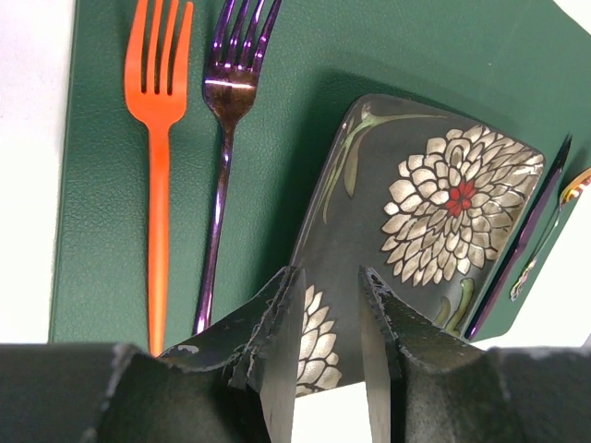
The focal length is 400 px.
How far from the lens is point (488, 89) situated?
0.242 metres

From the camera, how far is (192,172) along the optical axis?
17.7cm

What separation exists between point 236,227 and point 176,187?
0.036 metres

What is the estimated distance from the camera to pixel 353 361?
0.275 metres

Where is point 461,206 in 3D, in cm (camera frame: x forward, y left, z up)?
(26.5, -11.3, 1.0)

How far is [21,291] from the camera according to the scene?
16.8 cm

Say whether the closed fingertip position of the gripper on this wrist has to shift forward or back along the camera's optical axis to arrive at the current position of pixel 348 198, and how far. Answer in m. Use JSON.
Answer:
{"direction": "forward", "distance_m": 0.063}

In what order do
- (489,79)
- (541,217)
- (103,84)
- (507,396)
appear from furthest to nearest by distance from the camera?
(541,217) → (489,79) → (103,84) → (507,396)

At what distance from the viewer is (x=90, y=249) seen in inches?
6.76

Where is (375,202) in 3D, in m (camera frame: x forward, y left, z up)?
(0.224, -0.045, 0.011)

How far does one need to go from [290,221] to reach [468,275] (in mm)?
166

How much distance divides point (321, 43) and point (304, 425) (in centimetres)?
26.8

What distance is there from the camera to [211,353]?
0.073m

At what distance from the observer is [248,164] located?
0.617 ft

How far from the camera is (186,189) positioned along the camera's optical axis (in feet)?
0.590

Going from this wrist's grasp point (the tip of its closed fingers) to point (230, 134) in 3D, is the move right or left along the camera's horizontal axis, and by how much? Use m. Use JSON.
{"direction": "left", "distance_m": 0.040}

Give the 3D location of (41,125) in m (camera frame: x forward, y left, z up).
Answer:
(0.147, 0.088, 0.033)

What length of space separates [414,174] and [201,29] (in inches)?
5.37

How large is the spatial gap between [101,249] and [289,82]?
0.352 ft

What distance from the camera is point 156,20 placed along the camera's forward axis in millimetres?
141

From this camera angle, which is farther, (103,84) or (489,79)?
(489,79)

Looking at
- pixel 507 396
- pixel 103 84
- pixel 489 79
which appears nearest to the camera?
pixel 507 396

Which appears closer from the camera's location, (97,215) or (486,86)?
(97,215)

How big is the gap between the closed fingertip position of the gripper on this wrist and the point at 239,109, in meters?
0.079

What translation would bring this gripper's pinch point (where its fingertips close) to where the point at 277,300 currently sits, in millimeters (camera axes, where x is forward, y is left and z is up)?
(-42, 18, -1)

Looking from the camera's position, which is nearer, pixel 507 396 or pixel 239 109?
pixel 507 396

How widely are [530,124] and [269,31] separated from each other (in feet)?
0.717
